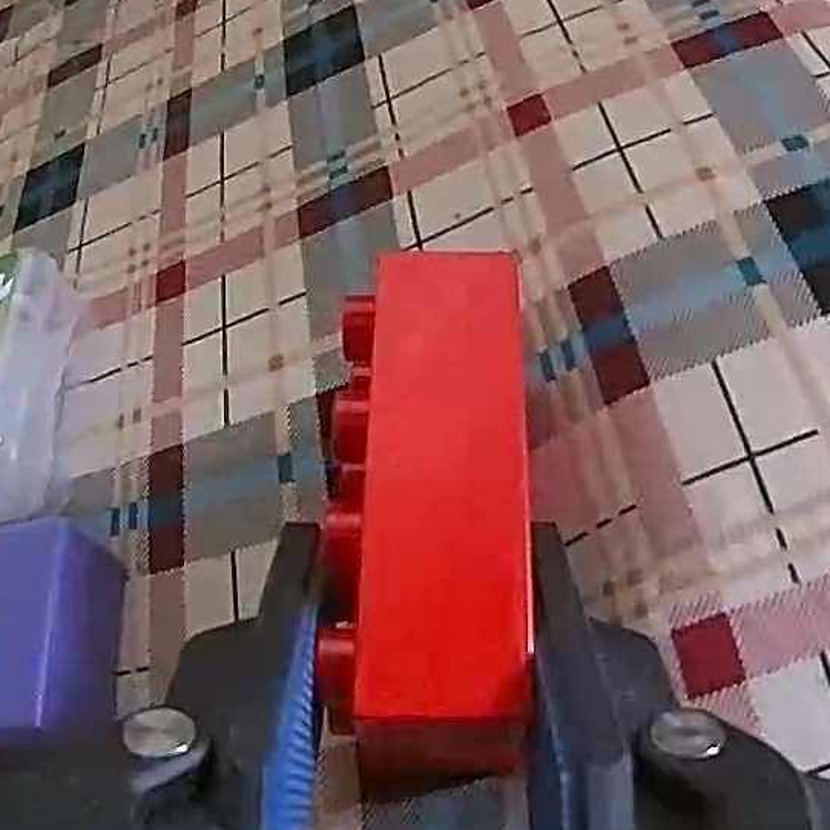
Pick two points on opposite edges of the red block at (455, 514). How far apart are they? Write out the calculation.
True size ≈ 2.3 cm
Opposite edges: (329, 514), (528, 514)
Size in pixels = 528 - 329 = 199 px
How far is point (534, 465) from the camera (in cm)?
13.5
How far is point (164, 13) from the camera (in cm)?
26.8
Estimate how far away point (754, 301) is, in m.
0.135
